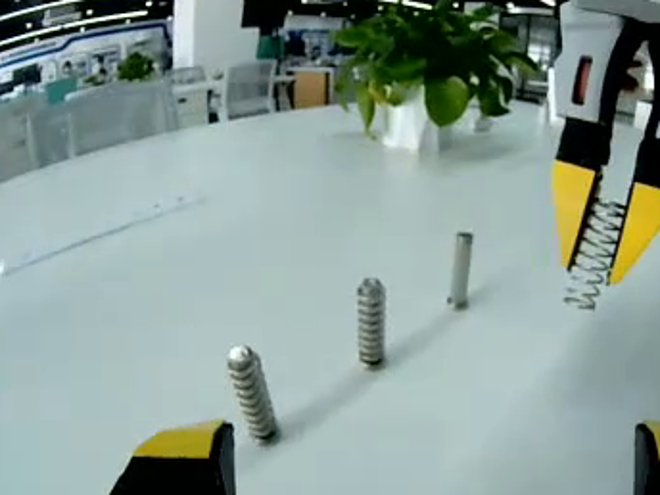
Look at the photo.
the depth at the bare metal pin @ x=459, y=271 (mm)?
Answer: The bare metal pin @ x=459, y=271 sits about 276 mm away.
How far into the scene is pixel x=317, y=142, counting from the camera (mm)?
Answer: Pixel x=317, y=142 sits about 793 mm away.
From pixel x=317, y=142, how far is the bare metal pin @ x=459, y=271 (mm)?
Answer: Just about 577 mm.
